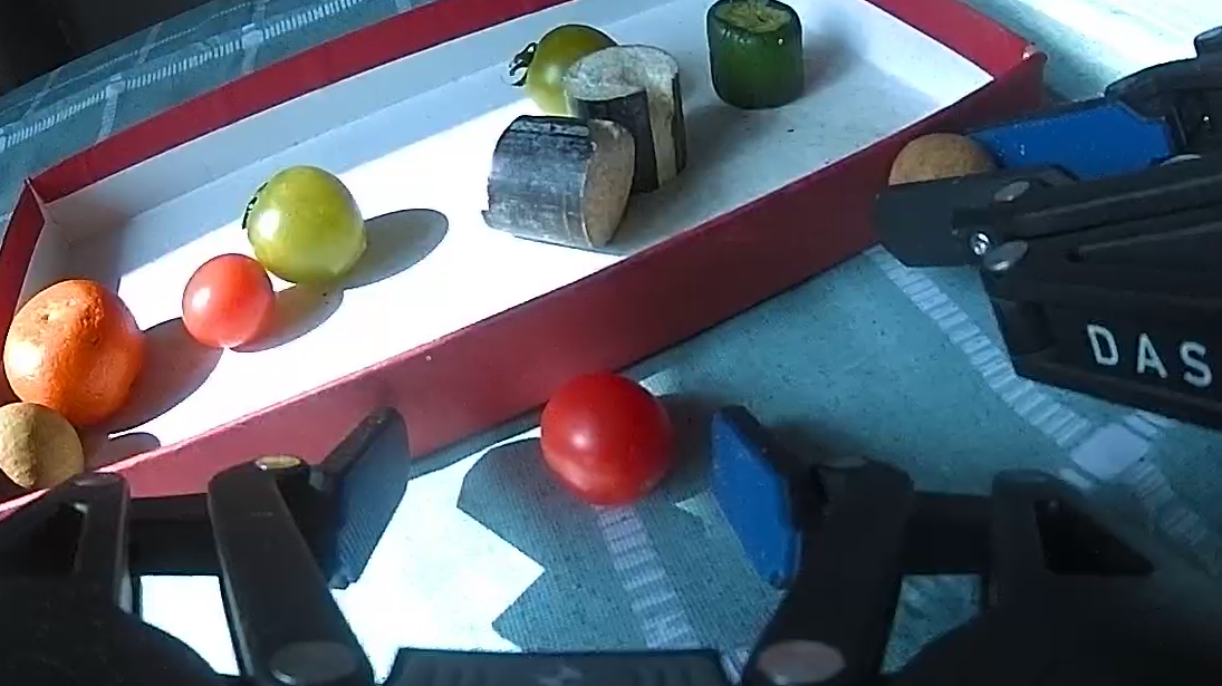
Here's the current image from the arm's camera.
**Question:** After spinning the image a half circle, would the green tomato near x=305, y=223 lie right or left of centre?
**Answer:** Right

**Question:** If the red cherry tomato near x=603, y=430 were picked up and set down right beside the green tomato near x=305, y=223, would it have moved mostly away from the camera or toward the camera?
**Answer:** Away from the camera

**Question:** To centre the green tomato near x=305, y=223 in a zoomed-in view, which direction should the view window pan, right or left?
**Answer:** Left

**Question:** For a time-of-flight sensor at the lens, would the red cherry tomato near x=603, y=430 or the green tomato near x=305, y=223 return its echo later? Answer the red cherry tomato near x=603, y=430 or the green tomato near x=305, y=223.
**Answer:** The green tomato

